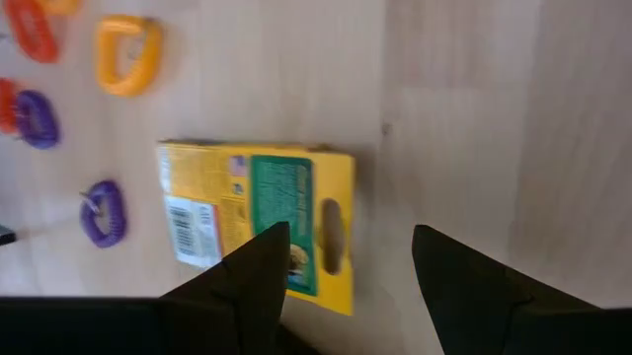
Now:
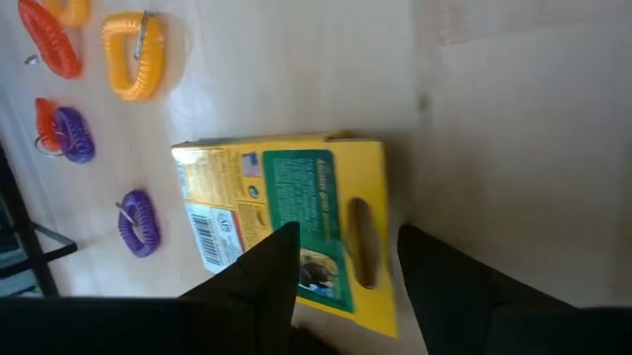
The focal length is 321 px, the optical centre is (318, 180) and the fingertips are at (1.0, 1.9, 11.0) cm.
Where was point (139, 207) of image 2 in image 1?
[109, 197]
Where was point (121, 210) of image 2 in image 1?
[87, 200]
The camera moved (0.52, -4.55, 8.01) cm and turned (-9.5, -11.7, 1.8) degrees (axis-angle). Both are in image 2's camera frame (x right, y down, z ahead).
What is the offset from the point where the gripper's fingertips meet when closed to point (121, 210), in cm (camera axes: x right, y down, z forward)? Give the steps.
Match in image 1: (87, 200)
Lens distortion: small
With the camera's turn undone = (87, 200) rotated by (9.5, 11.7, -1.8) degrees = (174, 153)
Disparity in y = 153 − 210 = -57 px
Pixels from centre = 153 − 180 = -27 px
Depth = (focal length × move down − pixels from centre × move ahead) ÷ disparity = (321 × (-4.55) − (-27) × 8.01) ÷ (-57) = (-1460.55 − (-216.27)) ÷ (-57) = -1244.28 ÷ (-57) = 21.8 cm
Right of the camera = (x − centre x) × depth ÷ focal length = (121 − 318) × 21.8 ÷ 321 = -13.4 cm
Down from the camera = (y − centre y) × depth ÷ focal length = (210 − 180) × 21.8 ÷ 321 = 2.0 cm
From the fingertips = (right, down, depth) − fingertips = (-13.4, 2.0, 21.8) − (1.0, 1.9, 11.0) = (-14.4, 0.1, 10.8) cm
Between the fingers? no
